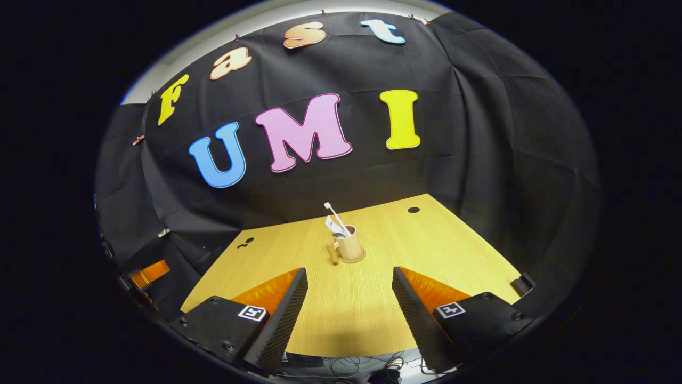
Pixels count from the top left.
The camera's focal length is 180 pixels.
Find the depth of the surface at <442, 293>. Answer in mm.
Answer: 86 mm
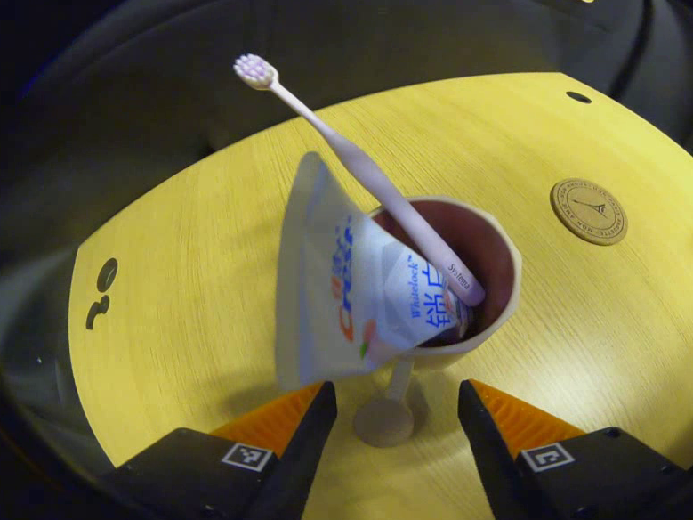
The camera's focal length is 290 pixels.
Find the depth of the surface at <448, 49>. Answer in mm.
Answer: 292 mm
